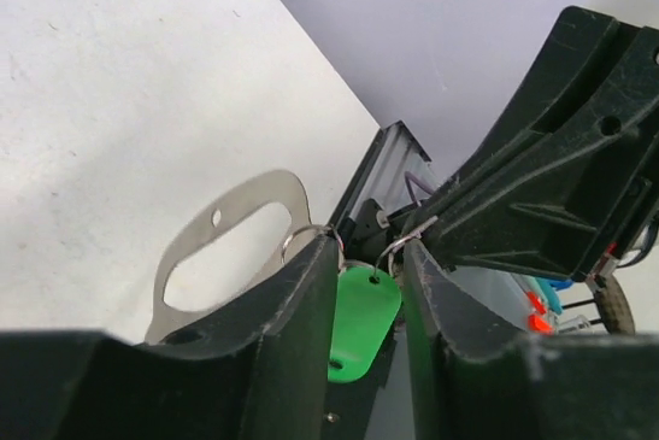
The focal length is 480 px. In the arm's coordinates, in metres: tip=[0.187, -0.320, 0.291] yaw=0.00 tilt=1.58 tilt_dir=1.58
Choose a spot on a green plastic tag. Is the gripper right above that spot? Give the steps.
Green plastic tag: pixel (362, 311)
Going straight down, the gripper lands at: (35, 402)
Gap right in the image ≈ 0.029 m
Gap up in the image ≈ -0.003 m
Image right, in the arm's axes = (cos(yaw), sin(yaw)) = (cos(0.00), sin(0.00)) = (1.000, 0.000)
Image up, in the arm's axes = (-sin(yaw), cos(yaw)) = (0.000, 1.000)
Move = gap right · image right + gap up · image up = 0.029 · (1.000, 0.000) + (-0.003) · (0.000, 1.000) = (0.029, -0.003) m
Target = tip + move = (0.187, -0.320) + (0.029, -0.003) = (0.216, -0.323) m
Distance to move = √(0.029² + (-0.003)²) = 0.029 m
Lined up (within 0.02 m)? 0.029 ≥ 0.02, so no
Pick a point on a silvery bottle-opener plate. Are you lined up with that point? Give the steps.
Silvery bottle-opener plate: pixel (228, 246)
Going straight down, the gripper lands at: (35, 402)
Gap right in the image ≈ 0.097 m
Gap up in the image ≈ 0.161 m
Image right, in the arm's axes = (cos(yaw), sin(yaw)) = (cos(0.00), sin(0.00)) = (1.000, 0.000)
Image up, in the arm's axes = (-sin(yaw), cos(yaw)) = (0.000, 1.000)
Move = gap right · image right + gap up · image up = 0.097 · (1.000, 0.000) + 0.161 · (0.000, 1.000) = (0.097, 0.161) m
Target = tip + move = (0.187, -0.320) + (0.097, 0.161) = (0.284, -0.159) m
Distance to move = √(0.097² + 0.161²) = 0.188 m
Lined up (within 0.02 m)? 0.188 ≥ 0.02, so no
